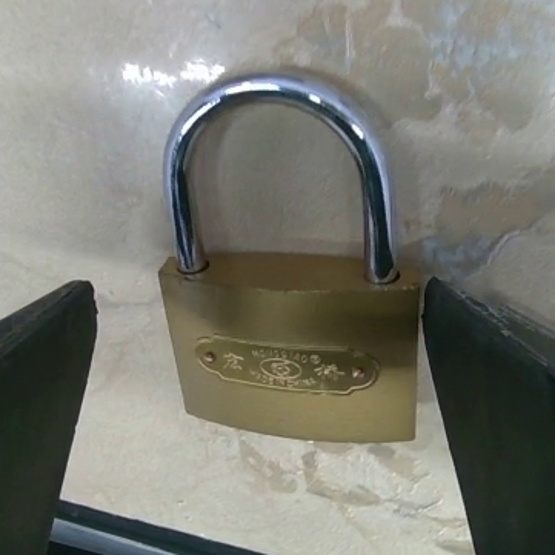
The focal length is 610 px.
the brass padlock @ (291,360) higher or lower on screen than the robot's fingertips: lower
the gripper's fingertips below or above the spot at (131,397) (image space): above
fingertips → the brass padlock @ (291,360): 20 millimetres
